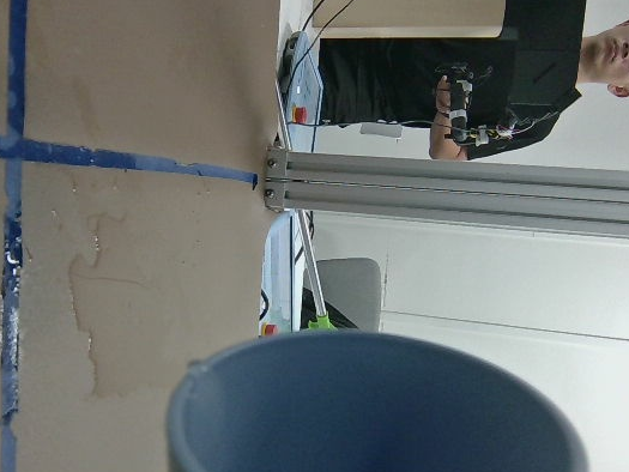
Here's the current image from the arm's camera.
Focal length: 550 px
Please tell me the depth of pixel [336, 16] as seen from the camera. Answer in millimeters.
1217
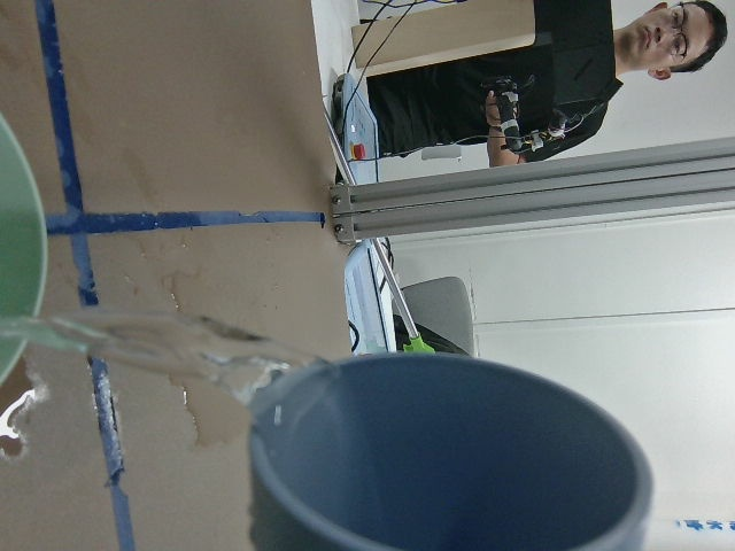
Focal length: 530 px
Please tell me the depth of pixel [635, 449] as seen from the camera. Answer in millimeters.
136
